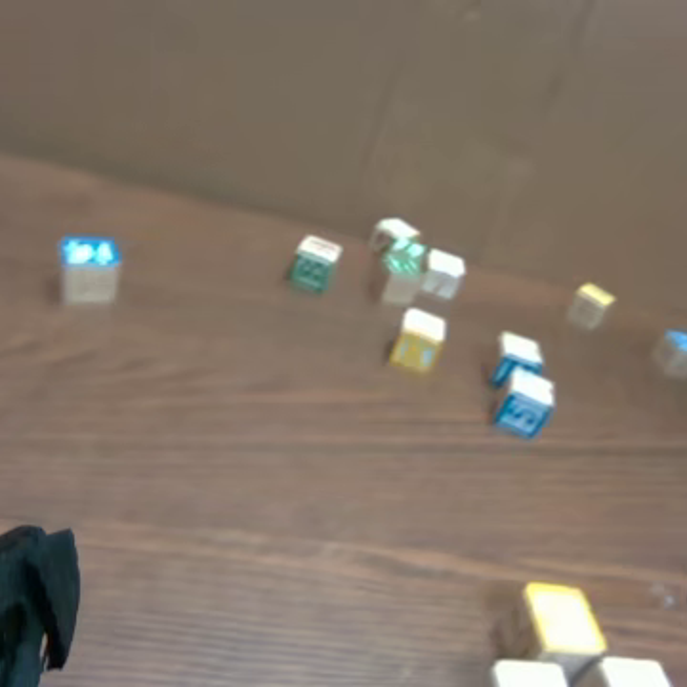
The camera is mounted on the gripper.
Input: How far sideways must you move the gripper to be aligned with the yellow cube @ column 424, row 327?
[a] left: 4.5cm
[b] right: 4.5cm
Output: b
Input: The yellow cube @ column 424, row 327: how far in front of the fingers, along the direction the hand points?
[a] 32.9cm
[b] 53.1cm
[c] 85.5cm
Output: a
